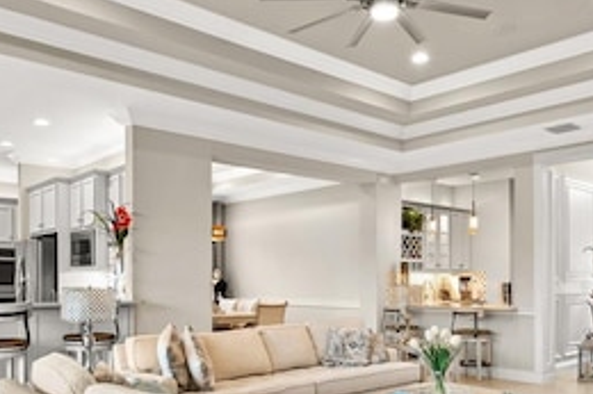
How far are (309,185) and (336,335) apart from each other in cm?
447

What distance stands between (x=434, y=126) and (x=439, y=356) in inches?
149

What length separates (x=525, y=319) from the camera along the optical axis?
7.63 metres

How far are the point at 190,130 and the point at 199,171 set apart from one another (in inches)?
16.1

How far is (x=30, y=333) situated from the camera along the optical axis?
17.6 feet

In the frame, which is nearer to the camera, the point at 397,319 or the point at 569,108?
the point at 569,108

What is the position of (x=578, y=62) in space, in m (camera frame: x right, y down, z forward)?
(2.36, -1.09, 5.56)

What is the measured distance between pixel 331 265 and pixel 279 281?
123cm

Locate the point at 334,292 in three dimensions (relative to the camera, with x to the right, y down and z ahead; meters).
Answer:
(0.56, 1.49, 9.46)

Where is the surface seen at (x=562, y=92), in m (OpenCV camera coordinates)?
(2.39, -0.90, 5.92)

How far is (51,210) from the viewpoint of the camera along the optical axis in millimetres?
7629

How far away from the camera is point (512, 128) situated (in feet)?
21.9

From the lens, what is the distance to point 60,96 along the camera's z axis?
5470 mm

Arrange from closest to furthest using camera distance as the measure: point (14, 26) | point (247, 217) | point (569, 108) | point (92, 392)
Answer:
point (92, 392) < point (14, 26) < point (569, 108) < point (247, 217)

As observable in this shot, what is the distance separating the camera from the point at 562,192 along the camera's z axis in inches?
332

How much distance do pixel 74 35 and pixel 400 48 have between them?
2.65 metres

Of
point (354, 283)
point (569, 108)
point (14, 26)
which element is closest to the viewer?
point (14, 26)

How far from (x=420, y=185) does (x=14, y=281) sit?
6.03 metres

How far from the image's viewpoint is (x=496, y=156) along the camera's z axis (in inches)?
304

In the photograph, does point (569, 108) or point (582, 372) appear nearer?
point (569, 108)

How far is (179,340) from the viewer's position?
441cm

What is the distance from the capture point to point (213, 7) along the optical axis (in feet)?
15.7

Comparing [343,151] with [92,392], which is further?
[343,151]
